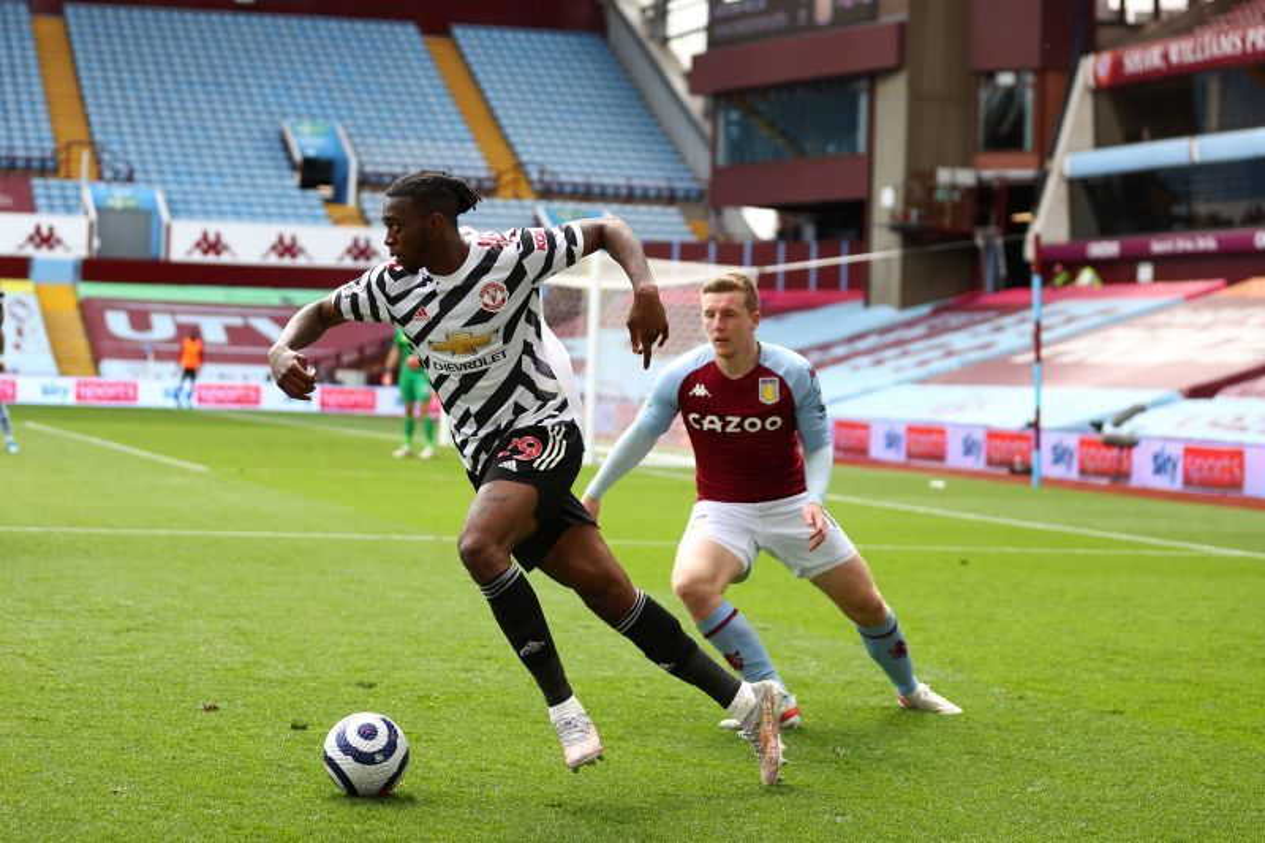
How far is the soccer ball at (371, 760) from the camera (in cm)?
564.8
